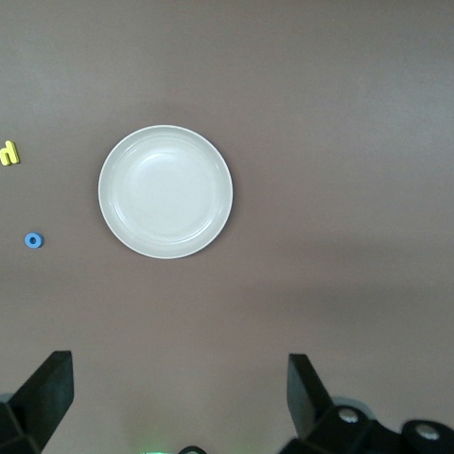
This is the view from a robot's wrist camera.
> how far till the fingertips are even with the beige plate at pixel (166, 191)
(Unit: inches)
16.1 inches
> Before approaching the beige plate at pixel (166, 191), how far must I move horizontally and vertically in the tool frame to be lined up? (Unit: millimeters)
Left by 48 millimeters, up by 70 millimeters
